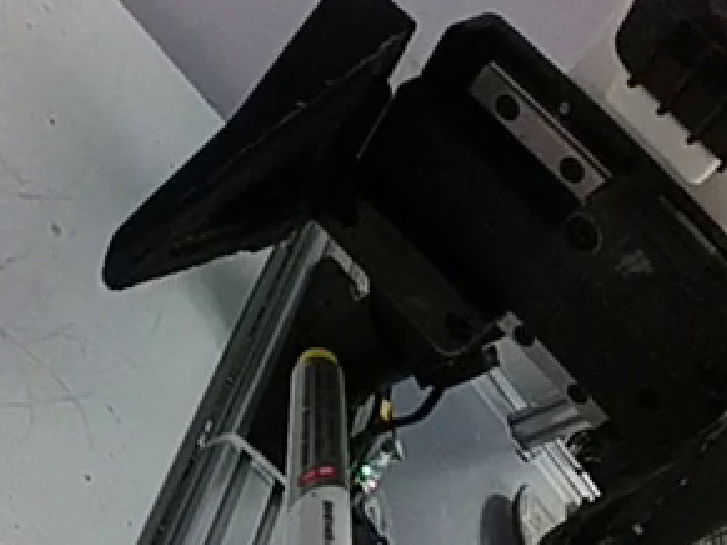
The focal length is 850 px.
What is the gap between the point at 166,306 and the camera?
0.508 m

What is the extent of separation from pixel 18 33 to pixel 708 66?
473 mm

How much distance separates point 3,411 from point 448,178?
0.274 meters

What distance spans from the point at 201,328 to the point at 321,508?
41.2 centimetres

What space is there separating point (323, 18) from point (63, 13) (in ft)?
1.478

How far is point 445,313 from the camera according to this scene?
0.670ft

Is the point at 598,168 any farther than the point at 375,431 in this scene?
No

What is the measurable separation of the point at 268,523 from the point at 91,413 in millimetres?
126

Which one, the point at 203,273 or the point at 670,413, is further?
the point at 203,273

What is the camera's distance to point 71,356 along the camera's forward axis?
0.428 metres

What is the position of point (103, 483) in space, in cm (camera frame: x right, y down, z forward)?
(-13.1, 10.6, 40.6)

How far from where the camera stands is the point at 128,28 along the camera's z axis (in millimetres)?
606

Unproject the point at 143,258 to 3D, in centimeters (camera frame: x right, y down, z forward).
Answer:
(-4.1, -0.3, 15.6)

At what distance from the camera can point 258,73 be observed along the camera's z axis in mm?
659

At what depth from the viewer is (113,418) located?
43.2 centimetres

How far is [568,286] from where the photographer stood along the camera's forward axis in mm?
186

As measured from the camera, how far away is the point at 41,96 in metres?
0.499

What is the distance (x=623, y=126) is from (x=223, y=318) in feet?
1.307

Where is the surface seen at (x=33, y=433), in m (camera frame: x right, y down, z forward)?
(-0.159, 0.077, 0.385)

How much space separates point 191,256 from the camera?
0.172 m
